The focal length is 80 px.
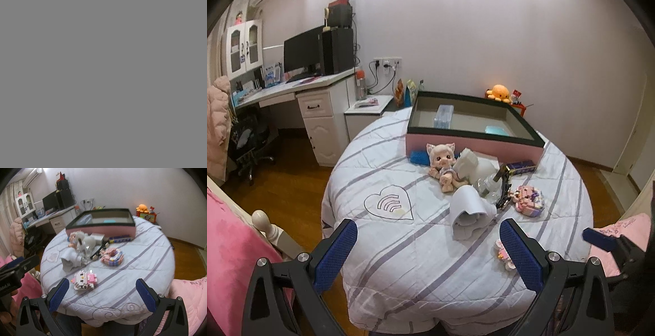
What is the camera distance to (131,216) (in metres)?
0.316

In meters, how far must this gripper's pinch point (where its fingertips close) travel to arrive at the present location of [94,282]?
0.039

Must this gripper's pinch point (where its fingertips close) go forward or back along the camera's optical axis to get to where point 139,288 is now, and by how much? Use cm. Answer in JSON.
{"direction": "back", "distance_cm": 3.3}

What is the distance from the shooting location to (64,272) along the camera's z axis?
7.92 inches

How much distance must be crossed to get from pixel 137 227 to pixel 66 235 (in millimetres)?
339

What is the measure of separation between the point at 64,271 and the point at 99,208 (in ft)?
4.021

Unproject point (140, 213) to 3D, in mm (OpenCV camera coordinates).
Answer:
(591, -649, 986)

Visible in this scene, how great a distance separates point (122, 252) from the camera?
9.02 inches

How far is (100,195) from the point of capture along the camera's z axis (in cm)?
107.9

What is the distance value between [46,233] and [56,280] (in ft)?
8.696

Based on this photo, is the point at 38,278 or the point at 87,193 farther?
the point at 87,193

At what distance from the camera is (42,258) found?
26.2 cm

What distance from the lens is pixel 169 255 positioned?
189 mm

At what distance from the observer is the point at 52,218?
1011 mm

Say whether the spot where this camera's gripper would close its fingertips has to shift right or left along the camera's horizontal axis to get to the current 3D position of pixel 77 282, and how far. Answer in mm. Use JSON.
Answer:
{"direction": "left", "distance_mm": 53}

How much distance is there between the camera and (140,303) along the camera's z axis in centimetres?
12.5

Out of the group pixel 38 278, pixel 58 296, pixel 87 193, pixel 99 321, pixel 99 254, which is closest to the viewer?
pixel 58 296

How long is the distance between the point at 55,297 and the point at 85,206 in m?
1.586

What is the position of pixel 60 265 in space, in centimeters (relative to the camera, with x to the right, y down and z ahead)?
(-12.6, 2.9, 22.1)

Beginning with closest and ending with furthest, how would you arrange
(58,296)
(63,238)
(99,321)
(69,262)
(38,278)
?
(58,296) < (99,321) < (69,262) < (63,238) < (38,278)

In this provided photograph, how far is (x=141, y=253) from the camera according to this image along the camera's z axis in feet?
0.698

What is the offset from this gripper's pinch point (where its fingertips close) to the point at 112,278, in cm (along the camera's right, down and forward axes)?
(2.3, 1.3, 4.5)

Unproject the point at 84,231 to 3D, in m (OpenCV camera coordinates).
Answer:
(-0.067, -0.098, 0.294)

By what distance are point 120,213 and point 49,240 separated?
2244 mm

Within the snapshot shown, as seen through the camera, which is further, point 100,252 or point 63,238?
point 63,238

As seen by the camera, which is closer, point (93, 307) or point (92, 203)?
point (93, 307)

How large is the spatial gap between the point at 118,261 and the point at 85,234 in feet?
0.463
